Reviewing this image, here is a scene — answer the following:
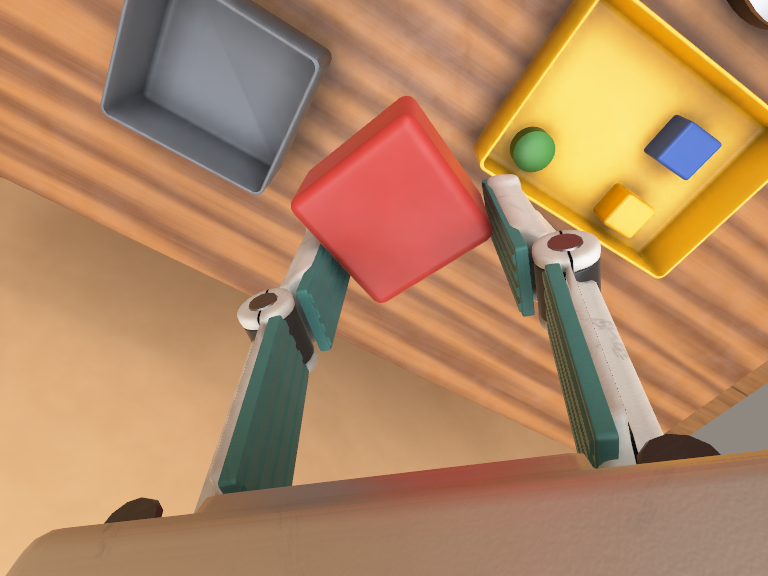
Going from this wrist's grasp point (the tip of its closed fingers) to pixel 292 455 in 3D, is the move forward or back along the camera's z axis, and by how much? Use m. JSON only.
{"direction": "back", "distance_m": 0.060}

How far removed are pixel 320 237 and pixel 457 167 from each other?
0.171 feet

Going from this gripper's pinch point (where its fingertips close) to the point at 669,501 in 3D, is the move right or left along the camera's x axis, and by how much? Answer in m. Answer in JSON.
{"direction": "right", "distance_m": 0.016}

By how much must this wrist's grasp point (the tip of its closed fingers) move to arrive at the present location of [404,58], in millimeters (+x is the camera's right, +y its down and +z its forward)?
(12, -240, 345)

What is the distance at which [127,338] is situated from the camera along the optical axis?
0.949 m

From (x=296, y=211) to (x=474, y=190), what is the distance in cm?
6.3

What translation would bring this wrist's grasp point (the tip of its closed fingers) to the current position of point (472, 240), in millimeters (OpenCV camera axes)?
(18, 1, -20)

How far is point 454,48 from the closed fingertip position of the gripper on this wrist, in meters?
0.423

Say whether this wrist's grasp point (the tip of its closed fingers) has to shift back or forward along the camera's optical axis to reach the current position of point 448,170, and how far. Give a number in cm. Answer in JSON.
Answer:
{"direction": "back", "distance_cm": 3.0}

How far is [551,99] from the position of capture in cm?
52.8

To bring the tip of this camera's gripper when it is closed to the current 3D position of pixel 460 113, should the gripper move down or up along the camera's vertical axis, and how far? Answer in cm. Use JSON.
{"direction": "up", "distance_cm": 18.9}

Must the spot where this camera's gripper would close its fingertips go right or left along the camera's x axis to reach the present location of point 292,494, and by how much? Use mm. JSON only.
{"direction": "left", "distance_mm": 24}

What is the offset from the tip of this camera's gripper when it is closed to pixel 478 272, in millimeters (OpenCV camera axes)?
(123, -6, 487)

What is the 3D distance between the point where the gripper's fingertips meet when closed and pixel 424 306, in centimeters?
52.7

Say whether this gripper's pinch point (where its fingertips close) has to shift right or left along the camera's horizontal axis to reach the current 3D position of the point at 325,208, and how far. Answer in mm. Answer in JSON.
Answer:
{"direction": "left", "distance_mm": 30}

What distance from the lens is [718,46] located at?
0.496 meters

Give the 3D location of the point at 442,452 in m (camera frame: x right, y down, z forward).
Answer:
(0.150, 0.422, 1.185)

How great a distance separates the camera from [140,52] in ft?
1.604

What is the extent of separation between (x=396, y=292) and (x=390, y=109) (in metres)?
0.062

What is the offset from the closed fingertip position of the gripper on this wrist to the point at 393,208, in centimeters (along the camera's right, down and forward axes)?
(-0.8, -0.9, -2.5)
